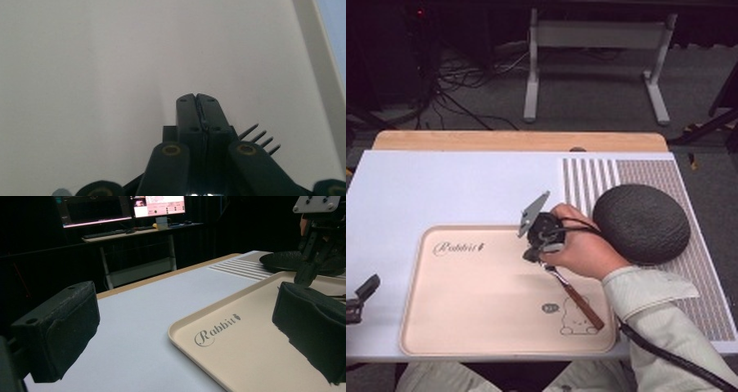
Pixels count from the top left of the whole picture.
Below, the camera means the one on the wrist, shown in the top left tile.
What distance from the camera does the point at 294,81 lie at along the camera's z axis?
150 millimetres

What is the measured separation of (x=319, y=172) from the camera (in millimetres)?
140

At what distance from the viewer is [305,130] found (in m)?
0.14

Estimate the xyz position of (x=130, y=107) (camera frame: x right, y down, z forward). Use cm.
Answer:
(-2.7, 0.6, 14.7)

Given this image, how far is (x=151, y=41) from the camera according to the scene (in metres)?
0.15

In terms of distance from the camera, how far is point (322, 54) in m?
0.14

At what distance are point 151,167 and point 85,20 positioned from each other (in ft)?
0.43

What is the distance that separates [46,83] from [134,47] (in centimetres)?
6.2

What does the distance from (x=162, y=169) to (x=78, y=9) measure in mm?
141

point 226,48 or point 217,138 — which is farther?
point 226,48

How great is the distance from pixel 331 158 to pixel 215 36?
0.356ft

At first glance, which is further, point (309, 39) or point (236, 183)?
point (309, 39)

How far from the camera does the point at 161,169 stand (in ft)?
0.20

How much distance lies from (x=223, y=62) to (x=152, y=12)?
5.9 cm

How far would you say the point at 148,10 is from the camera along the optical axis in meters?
0.16

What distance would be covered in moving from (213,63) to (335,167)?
0.10m

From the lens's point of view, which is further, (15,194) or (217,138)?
(15,194)

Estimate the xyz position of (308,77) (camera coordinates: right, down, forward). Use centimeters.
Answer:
(9.1, -1.4, 15.0)

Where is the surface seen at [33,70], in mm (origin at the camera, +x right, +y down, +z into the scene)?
(-91, -18, 150)

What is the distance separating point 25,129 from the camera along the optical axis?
0.14 meters

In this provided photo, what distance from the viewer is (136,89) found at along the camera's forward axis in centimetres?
14.9
